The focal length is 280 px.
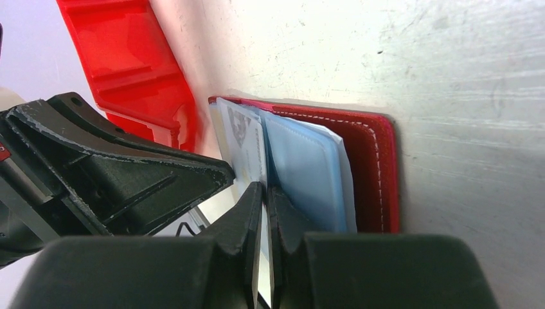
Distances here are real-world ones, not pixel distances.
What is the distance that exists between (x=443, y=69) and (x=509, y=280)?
4.9cm

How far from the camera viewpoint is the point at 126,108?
23.2cm

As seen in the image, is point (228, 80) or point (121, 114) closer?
point (228, 80)

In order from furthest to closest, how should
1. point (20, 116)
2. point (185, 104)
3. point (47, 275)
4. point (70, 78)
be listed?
point (70, 78), point (185, 104), point (20, 116), point (47, 275)

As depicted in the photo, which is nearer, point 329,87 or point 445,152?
point 445,152

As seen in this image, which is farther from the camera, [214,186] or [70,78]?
[70,78]

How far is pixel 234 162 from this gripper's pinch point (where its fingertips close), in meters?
0.046

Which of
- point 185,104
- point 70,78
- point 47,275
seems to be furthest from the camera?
point 70,78

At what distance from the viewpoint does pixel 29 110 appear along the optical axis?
0.480ft

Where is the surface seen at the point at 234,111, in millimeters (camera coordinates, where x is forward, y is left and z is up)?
(157, 20, 24)

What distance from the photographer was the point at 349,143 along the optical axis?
90mm

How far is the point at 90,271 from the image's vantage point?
0.100 feet

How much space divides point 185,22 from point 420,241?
21.8 cm

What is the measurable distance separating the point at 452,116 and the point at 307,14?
0.176 feet

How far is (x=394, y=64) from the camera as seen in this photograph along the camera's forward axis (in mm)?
68

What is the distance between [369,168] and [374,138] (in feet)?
0.036

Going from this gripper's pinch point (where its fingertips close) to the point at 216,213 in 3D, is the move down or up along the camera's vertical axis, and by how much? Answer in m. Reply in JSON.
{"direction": "down", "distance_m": 0.065}

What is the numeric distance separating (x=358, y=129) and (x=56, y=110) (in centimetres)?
17.5

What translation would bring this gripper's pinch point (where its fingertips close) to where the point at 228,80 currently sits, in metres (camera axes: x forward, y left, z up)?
(0.021, 0.023, 0.063)

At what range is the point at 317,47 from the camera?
0.295ft

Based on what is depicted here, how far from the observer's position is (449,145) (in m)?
0.063

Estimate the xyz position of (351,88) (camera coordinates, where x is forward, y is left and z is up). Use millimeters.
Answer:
(83, -24, 20)

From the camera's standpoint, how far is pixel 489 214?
60 millimetres

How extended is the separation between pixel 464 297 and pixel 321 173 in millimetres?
69

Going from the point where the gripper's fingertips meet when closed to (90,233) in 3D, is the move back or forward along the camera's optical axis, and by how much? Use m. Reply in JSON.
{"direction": "forward", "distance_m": 0.019}

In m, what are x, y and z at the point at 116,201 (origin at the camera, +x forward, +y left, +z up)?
(0.176, 0.098, -0.030)

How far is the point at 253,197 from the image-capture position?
11.9 centimetres
